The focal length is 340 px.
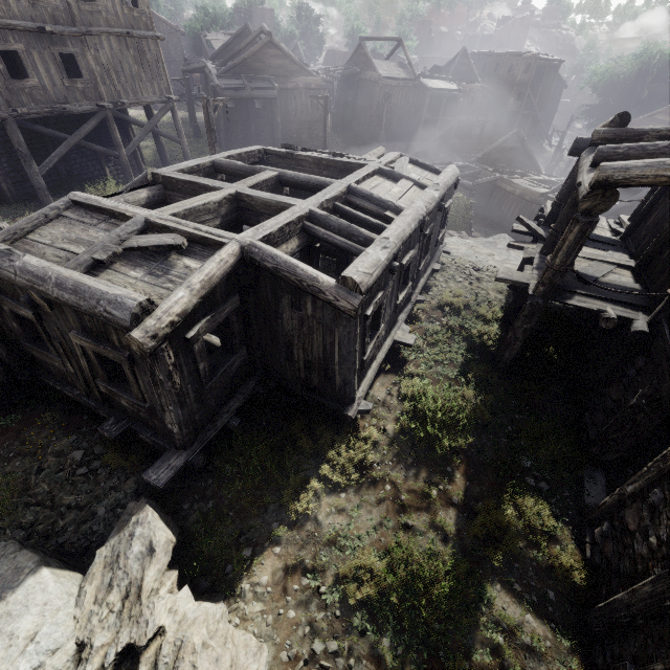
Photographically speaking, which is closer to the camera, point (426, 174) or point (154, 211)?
point (154, 211)

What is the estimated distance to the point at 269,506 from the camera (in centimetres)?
611

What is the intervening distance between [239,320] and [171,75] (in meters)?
57.0

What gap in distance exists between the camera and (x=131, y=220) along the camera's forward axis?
6.52m

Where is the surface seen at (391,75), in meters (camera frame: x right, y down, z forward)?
(6.00, -27.75, 35.88)

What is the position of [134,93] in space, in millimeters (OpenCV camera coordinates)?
(-10978, -13213, 18344)

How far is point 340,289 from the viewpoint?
18.8ft

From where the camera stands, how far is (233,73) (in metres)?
26.9

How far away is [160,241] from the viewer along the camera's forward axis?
601 centimetres

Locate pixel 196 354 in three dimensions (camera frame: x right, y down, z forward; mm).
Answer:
(-2358, 329, 5695)

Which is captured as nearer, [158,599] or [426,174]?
[158,599]

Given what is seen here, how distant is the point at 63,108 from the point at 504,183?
29488 mm

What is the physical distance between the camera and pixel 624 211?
22.5 m

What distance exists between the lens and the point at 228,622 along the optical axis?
4.84 meters

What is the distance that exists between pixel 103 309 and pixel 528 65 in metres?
58.1

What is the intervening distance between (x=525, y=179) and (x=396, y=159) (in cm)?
2324

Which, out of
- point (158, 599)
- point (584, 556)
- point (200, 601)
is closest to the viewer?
point (158, 599)

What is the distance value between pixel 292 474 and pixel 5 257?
6.34 m

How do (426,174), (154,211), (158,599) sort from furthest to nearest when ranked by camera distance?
(426,174) > (154,211) > (158,599)

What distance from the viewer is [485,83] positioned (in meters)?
44.6

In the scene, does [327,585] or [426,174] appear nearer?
[327,585]

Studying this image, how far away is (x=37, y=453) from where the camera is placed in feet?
21.8

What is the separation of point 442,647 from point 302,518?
106 inches
